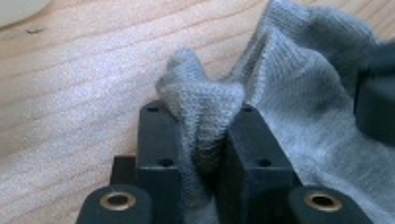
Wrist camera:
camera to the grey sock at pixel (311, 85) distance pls approximately 0.121 m
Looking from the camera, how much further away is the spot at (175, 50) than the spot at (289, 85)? approximately 0.032 m
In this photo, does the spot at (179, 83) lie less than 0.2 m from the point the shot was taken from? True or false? true
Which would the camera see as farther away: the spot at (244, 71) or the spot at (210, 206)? the spot at (244, 71)
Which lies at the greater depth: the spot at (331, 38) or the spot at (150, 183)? the spot at (331, 38)
